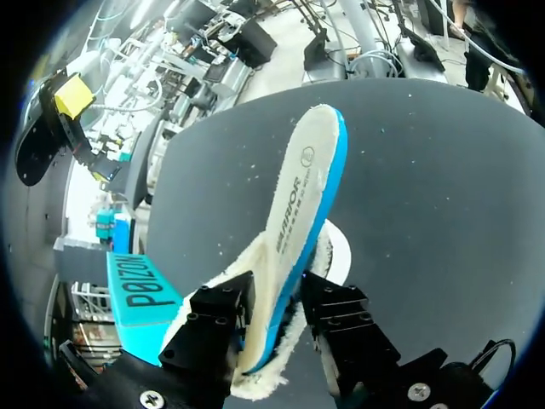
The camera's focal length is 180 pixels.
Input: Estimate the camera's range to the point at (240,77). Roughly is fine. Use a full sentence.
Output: In camera coordinates, the point at (240,77) has a depth of 1529 millimeters.
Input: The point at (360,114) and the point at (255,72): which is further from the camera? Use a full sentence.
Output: Comparing how far the point at (360,114) and the point at (255,72) are from the camera, the farther is the point at (255,72).
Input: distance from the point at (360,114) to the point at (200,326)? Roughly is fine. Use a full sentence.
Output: As the crow flies, the point at (360,114) to the point at (200,326) is 228 millimeters.
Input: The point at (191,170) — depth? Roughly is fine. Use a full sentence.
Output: From the viewpoint of this photo, the point at (191,170) is 357 millimeters away.
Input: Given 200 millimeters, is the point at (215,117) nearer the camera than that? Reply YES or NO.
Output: NO
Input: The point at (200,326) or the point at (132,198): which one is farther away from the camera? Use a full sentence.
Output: Out of the point at (200,326) and the point at (132,198), the one further from the camera is the point at (132,198).
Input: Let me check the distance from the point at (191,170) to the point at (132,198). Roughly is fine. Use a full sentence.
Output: A string stretched from the point at (191,170) to the point at (132,198) would measure 954 millimeters.
